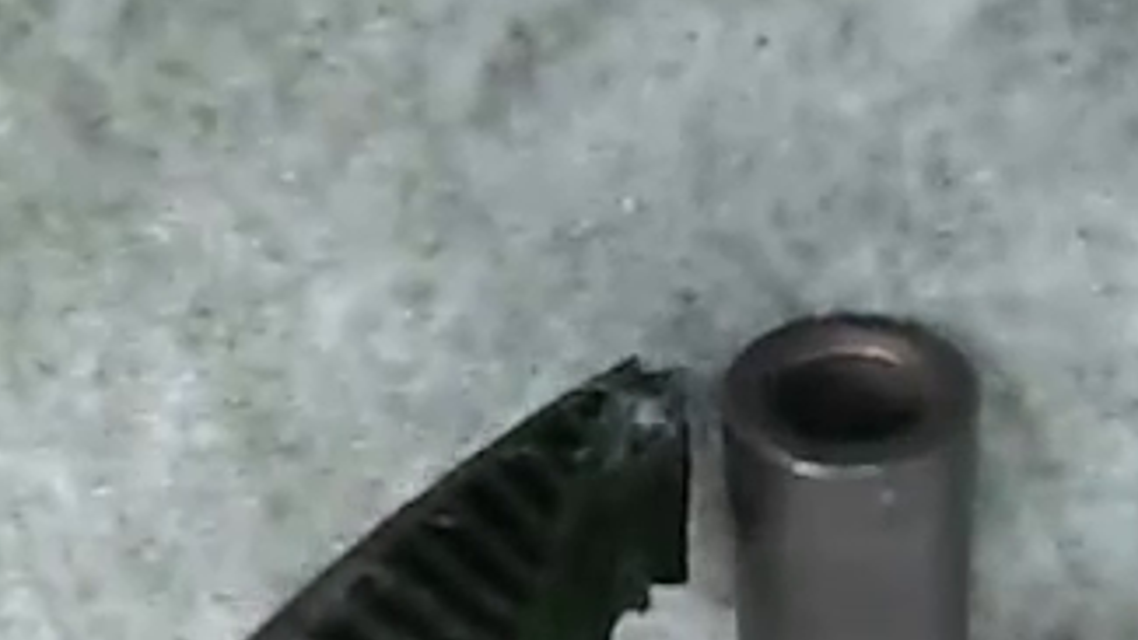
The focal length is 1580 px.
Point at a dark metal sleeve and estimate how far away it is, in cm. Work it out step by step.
Location: (849, 410)
Opposite edges: (737, 557), (968, 557)
Size in the image = 968 - 737 = 231 px
True size ~ 1.7 cm
Distance from the camera = focal length * true size / size in the image = 1580 * 1.7 / 231 = 11.6 cm
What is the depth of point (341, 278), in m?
0.121
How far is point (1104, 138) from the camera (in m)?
0.105
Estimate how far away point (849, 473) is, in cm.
10.6
